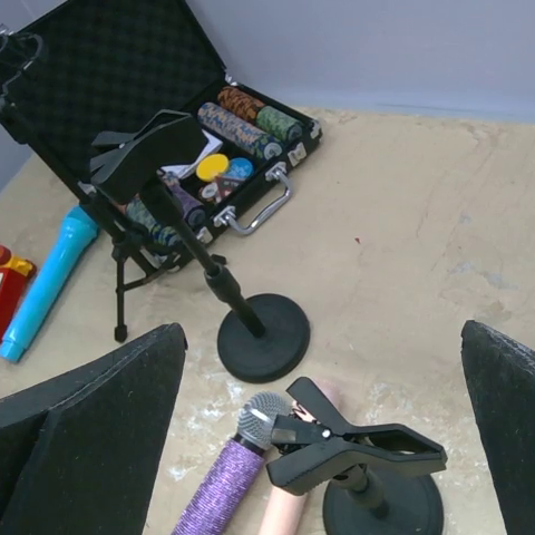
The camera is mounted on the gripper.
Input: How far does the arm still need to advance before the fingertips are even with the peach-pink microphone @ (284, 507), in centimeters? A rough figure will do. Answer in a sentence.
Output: To be level with the peach-pink microphone @ (284, 507), the gripper must still advance 6 cm.
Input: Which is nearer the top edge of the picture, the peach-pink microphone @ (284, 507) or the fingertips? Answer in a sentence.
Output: The fingertips are closer to the top edge than the peach-pink microphone @ (284, 507).
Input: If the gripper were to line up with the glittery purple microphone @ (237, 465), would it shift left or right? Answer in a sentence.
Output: Relative to the end effector, the glittery purple microphone @ (237, 465) falls on the left.
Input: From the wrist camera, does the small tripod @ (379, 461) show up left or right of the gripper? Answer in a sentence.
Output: Relative to the gripper, the small tripod @ (379, 461) is on the right.
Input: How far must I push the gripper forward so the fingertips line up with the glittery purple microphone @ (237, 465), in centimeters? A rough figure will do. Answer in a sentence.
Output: The axial distance from the jaws to the glittery purple microphone @ (237, 465) is 10 cm.
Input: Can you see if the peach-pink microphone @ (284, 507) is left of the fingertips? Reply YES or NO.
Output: YES.
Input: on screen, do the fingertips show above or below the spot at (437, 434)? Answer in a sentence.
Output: In the photo, the fingertips are above the spot at (437, 434).
